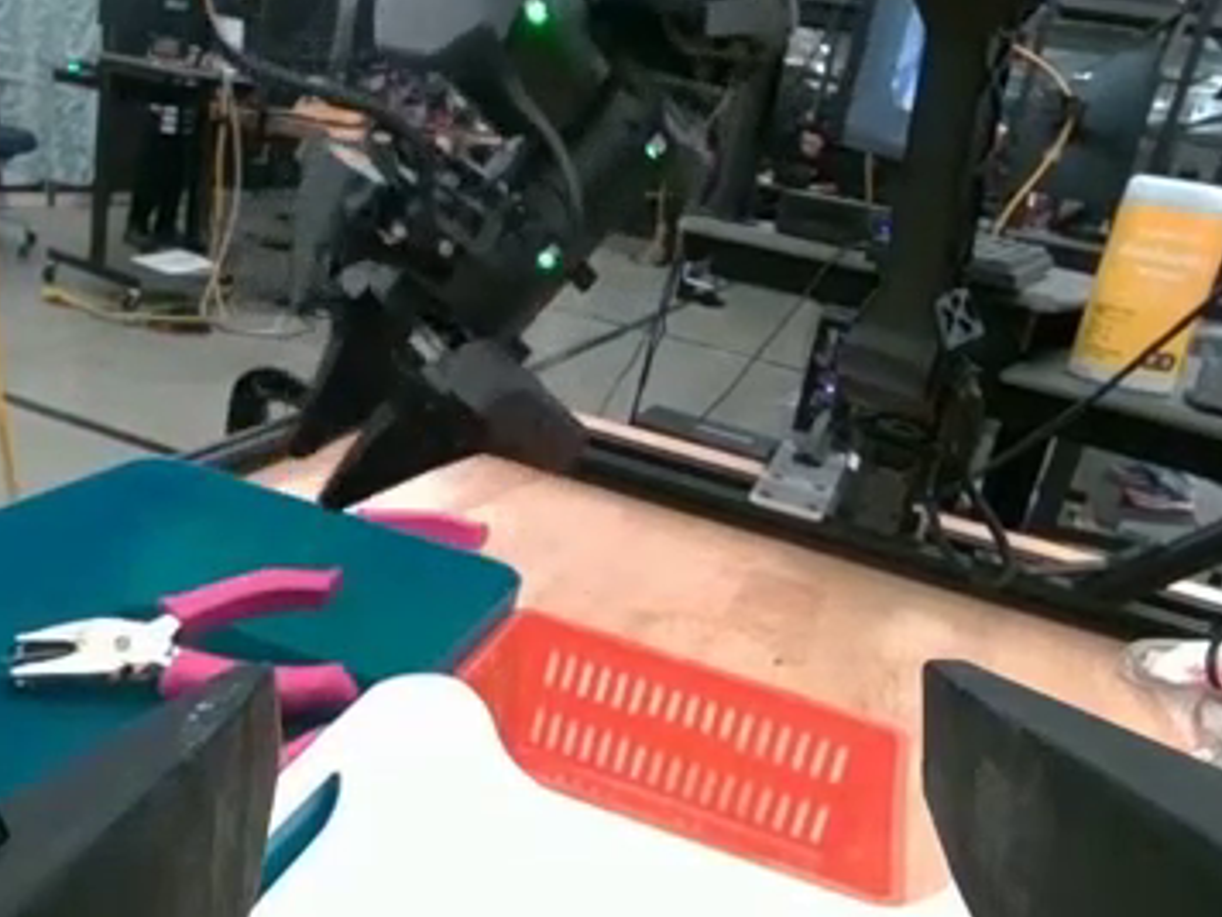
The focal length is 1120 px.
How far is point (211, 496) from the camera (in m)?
0.503
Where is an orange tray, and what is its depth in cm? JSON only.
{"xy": [643, 733], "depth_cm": 44.8}
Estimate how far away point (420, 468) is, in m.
0.480
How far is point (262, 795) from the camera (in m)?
0.099
